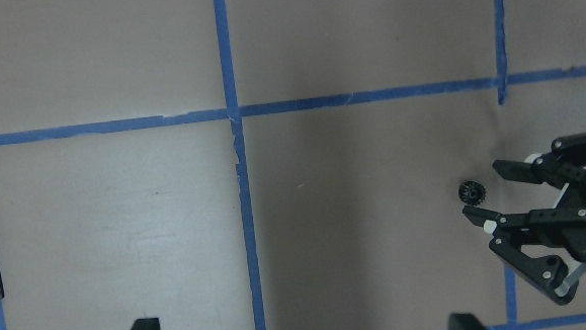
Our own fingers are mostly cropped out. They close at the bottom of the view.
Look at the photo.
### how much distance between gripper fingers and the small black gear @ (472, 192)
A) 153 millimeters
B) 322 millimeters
B

